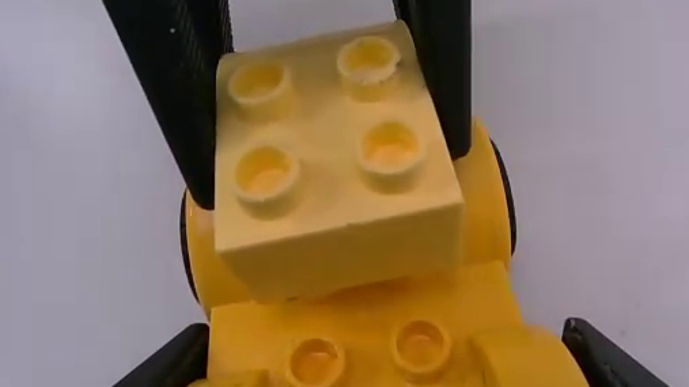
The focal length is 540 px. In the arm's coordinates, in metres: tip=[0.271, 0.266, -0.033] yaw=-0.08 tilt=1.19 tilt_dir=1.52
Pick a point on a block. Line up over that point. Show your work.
Block: at (340, 194)
Spot straight below the gripper: (386, 352)
Error right in the picture ≈ -0.004 m
Error up in the picture ≈ 0.008 m
Picture right, in the arm's axes = (cos(yaw), sin(yaw)) = (cos(-0.08), sin(-0.08)) = (0.997, -0.080)
Picture up, in the arm's axes = (-sin(yaw), cos(yaw)) = (0.080, 0.997)
Move = error right × picture right + error up × picture up = -0.004 × (0.997, -0.080) + 0.008 × (0.080, 0.997) = (-0.003, 0.008) m
Goal = tip + move = (0.271, 0.266) + (-0.003, 0.008) = (0.268, 0.274) m
Distance to move = √((-0.003)² + 0.008²) = 0.009 m
Lined up to begin with (within 0.02 m)? 0.009 < 0.02, so yes
